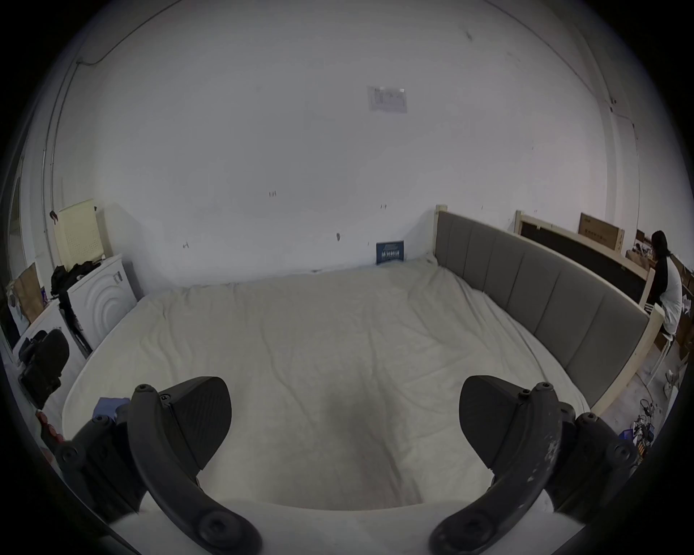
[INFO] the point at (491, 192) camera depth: 111.6 centimeters.
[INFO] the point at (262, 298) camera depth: 90.4 centimeters.
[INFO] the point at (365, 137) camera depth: 93.0 centimeters.
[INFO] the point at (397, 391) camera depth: 44.2 centimeters.
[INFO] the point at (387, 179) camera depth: 103.9 centimeters.
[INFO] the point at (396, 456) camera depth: 29.9 centimeters.
